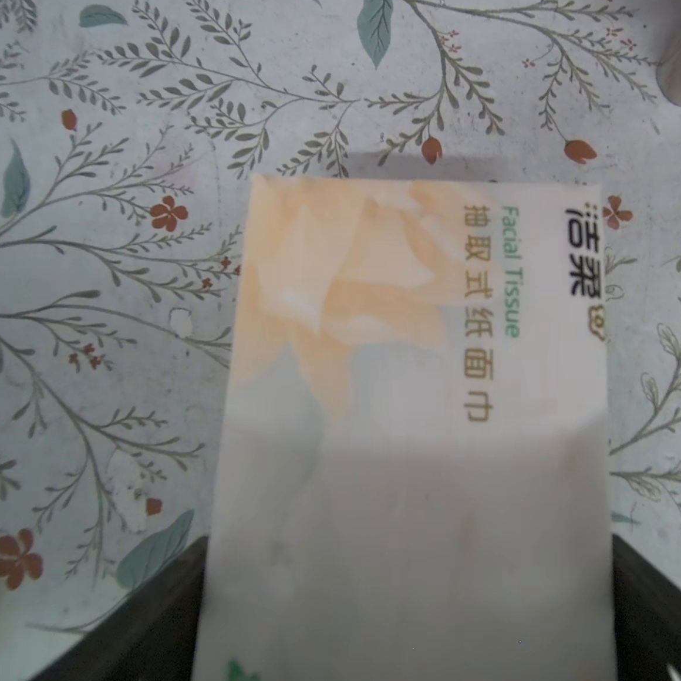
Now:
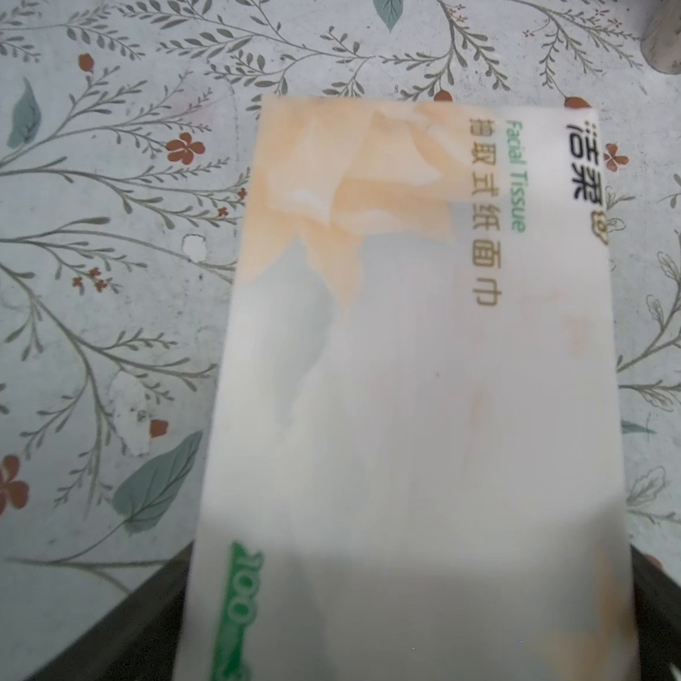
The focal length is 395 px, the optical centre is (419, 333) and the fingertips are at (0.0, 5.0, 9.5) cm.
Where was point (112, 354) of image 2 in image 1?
[108, 432]
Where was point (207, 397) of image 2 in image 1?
[197, 479]
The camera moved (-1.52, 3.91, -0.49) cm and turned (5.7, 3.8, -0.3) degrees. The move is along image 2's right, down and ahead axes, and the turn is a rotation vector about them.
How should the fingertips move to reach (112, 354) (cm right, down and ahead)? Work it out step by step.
In image 1: (108, 432)
Lens distortion: small
Without the rotation = (108, 432) rotated by (-5.7, -3.8, 0.3) degrees = (51, 480)
Shift in y = 480 − 354 = 126 px
Pixels from centre = 480 − 333 = 147 px
Depth = (focal length × move down − pixels from centre × move ahead) ÷ shift = (395 × 3.91 − 147 × (-0.49)) ÷ 126 = (1544.45 − (-72.03)) ÷ 126 = 1616.48 ÷ 126 = 12.8 cm
Right of the camera = (x − centre x) × depth ÷ focal length = (112 − 419) × 12.8 ÷ 395 = -9.9 cm
Down from the camera = (y − centre y) × depth ÷ focal length = (354 − 333) × 12.8 ÷ 395 = 0.7 cm
Offset = (right, down, depth) − fingertips = (-9.9, 0.7, 12.8) − (0.0, 5.0, 9.5) = (-9.9, -4.3, 3.3) cm
Between the fingers? no
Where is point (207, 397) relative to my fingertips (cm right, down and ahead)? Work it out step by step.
In image 1: (197, 479)
Lens distortion: small
Without the rotation = (197, 479) rotated by (-5.7, -3.8, 0.3) degrees = (149, 532)
Shift in y = 532 − 397 = 135 px
Pixels from centre = 532 − 333 = 199 px
Depth = (focal length × move down − pixels from centre × move ahead) ÷ shift = (395 × 3.91 − 199 × (-0.49)) ÷ 135 = (1544.45 − (-97.51)) ÷ 135 = 1641.96 ÷ 135 = 12.2 cm
Right of the camera ≈ -6.6 cm
Down from the camera ≈ 1.8 cm
Offset = (right, down, depth) − fingertips = (-6.6, 1.8, 12.2) − (0.0, 5.0, 9.5) = (-6.6, -3.2, 2.7) cm
Between the fingers? no
